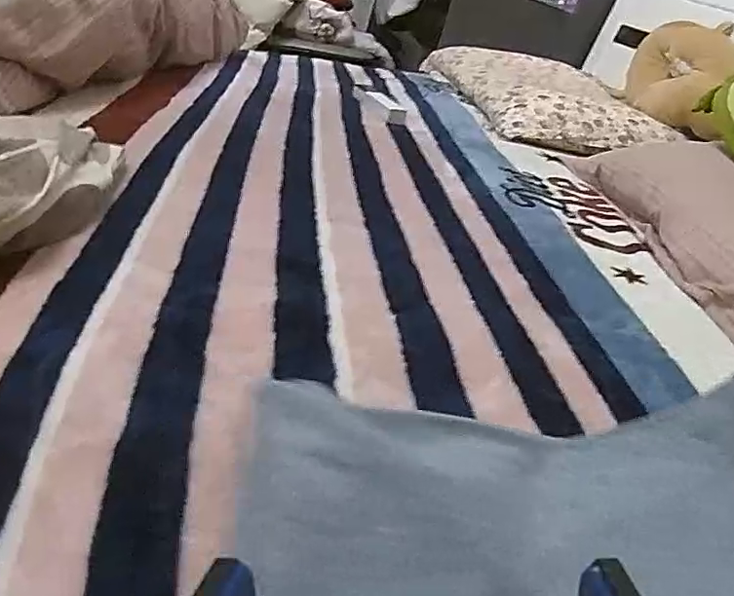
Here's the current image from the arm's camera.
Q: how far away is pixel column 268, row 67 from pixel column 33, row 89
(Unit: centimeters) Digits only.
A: 53.8
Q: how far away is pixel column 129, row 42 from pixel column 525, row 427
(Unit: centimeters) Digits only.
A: 74.8
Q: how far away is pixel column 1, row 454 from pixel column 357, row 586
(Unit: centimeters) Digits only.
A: 16.0
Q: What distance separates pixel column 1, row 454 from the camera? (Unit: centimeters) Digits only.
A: 21.4
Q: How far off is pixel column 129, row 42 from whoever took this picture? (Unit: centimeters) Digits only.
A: 74.4
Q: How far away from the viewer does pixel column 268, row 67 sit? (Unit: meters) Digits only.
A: 1.098
